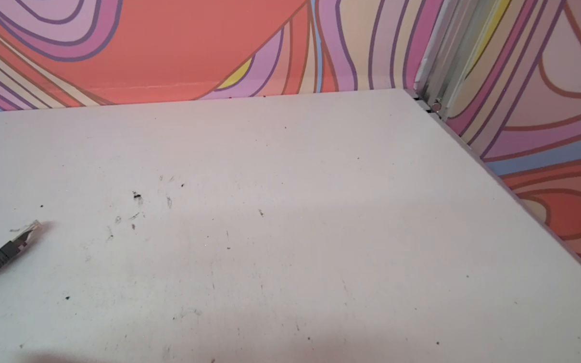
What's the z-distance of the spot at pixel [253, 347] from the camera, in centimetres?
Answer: About 17.1 centimetres
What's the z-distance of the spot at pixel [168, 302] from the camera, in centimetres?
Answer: About 18.3 centimetres
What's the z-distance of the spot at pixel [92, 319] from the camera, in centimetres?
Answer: About 16.7 centimetres
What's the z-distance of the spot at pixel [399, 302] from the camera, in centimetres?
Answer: About 20.6 centimetres
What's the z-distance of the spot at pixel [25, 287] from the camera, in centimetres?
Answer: About 17.5 centimetres
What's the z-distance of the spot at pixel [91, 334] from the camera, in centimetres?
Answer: About 16.1 centimetres
